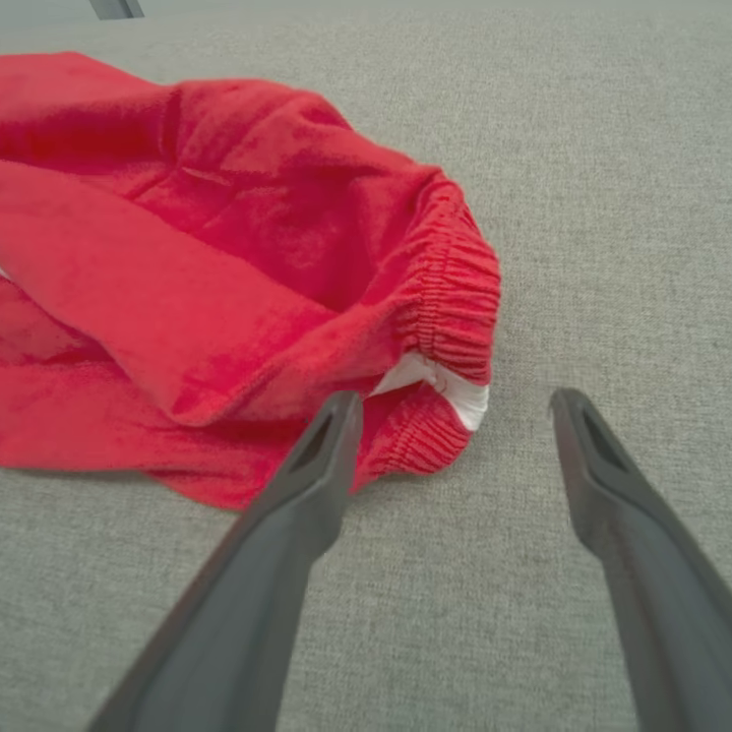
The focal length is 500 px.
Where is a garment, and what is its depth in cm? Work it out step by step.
Location: (194, 265)
Edges: (106, 469), (163, 86)
Span in pixels = sqrt((163 - 106)^2 + (469 - 86)^2) = 387 px
Actual span: about 11.4 cm
Depth = focal length * actual span / span in pixels = 500 * 11.4 / 387 = 14.7 cm
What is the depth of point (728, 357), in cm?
15.9
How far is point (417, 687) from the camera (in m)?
0.127
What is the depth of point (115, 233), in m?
0.150
